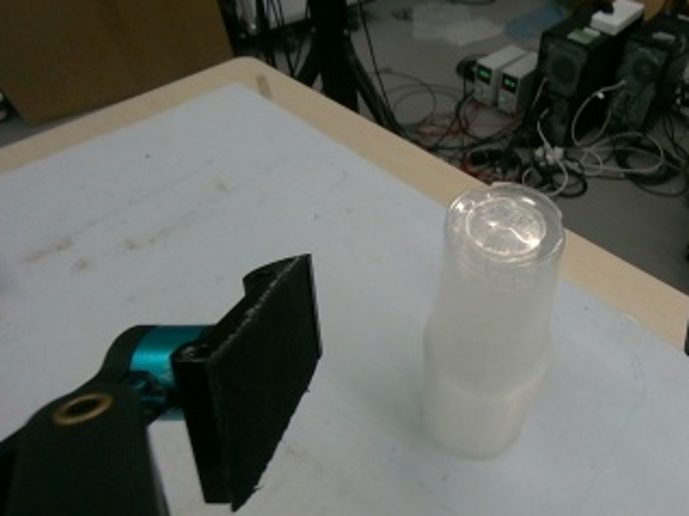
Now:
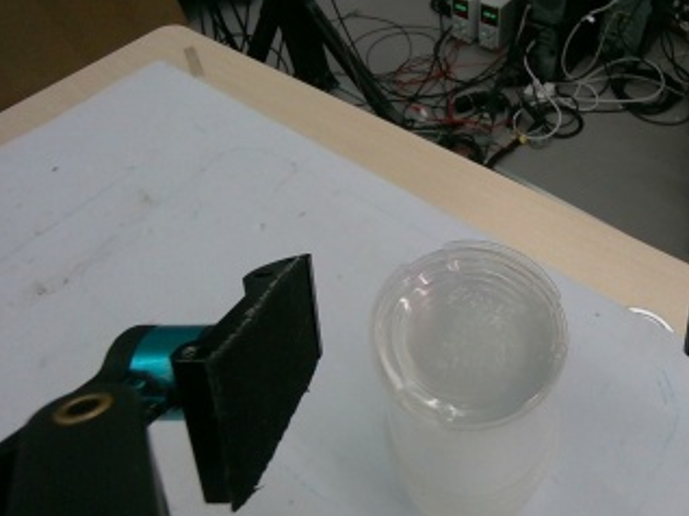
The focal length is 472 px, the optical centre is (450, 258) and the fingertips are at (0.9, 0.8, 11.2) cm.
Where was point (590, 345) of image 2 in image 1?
[577, 331]
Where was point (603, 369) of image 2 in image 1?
[587, 349]
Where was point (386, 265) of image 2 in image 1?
[416, 256]
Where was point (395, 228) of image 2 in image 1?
[425, 229]
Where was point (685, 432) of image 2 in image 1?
[651, 401]
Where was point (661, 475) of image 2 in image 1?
[628, 431]
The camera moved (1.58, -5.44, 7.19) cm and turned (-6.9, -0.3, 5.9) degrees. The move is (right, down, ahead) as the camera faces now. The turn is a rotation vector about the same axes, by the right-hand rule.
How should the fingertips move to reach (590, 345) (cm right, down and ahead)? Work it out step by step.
Match in image 1: (577, 331)
Lens distortion: small
With the camera's turn undone = (577, 331) rotated by (6.9, 0.3, -5.9) degrees = (582, 260)
Parallax in y = 260 - 345 = -85 px
Pixels from centre = 260 - 258 = 2 px
Depth = (focal length * move down - pixels from centre * move ahead) / parallax = (472 * (-5.44) - 2 * 7.19) / (-85) = (-2567.68 - 14.38) / (-85) = -2582.06 / (-85) = 30.4 cm
Right of the camera = (x - centre x) * depth / focal length = (590 - 450) * 30.4 / 472 = 9.0 cm
Down from the camera = (y - centre y) * depth / focal length = (345 - 258) * 30.4 / 472 = 5.6 cm
Offset = (right, down, depth) - fingertips = (9.0, 5.6, 30.4) - (0.9, 0.8, 11.2) = (8.1, 4.8, 19.2) cm
Between the fingers? no
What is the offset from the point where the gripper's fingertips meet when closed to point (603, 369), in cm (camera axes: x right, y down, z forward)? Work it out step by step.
Match in image 1: (587, 349)
Lens distortion: small
With the camera's turn undone = (587, 349) rotated by (6.9, 0.3, -5.9) degrees = (593, 277)
Parallax in y = 277 - 369 = -92 px
Pixels from centre = 277 - 258 = 19 px
Depth = (focal length * move down - pixels from centre * move ahead) / parallax = (472 * (-5.44) - 19 * 7.19) / (-92) = (-2567.68 - 136.61) / (-92) = -2704.29 / (-92) = 29.4 cm
Right of the camera = (x - centre x) * depth / focal length = (603 - 450) * 29.4 / 472 = 9.5 cm
Down from the camera = (y - centre y) * depth / focal length = (369 - 258) * 29.4 / 472 = 6.9 cm
Offset = (right, down, depth) - fingertips = (9.5, 6.9, 29.4) - (0.9, 0.8, 11.2) = (8.6, 6.1, 18.2) cm
Between the fingers? no
